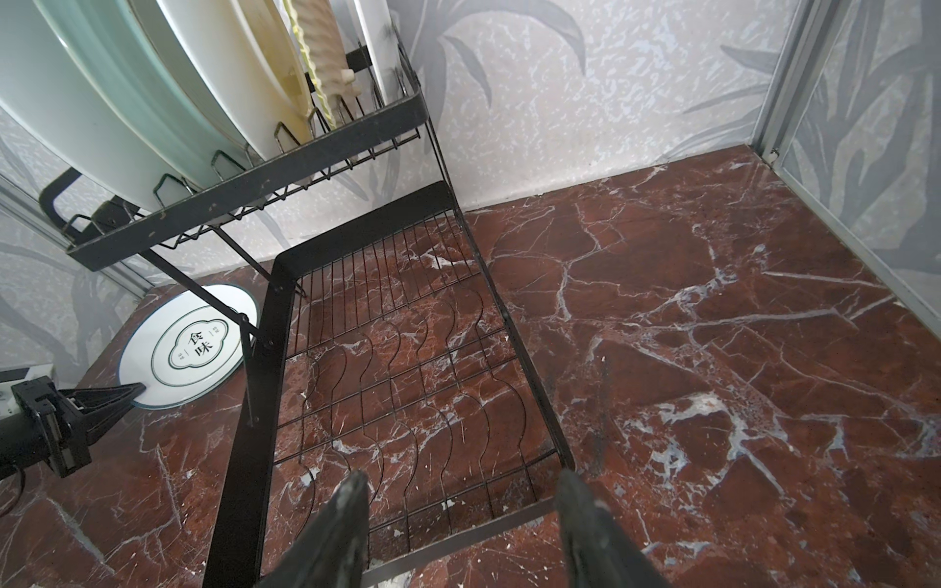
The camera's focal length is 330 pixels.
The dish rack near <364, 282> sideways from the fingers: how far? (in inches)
left by 6.0 inches
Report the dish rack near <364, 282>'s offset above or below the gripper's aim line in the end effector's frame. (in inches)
down by 4.9 inches
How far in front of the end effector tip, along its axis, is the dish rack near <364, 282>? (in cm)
about 40.4 centimeters
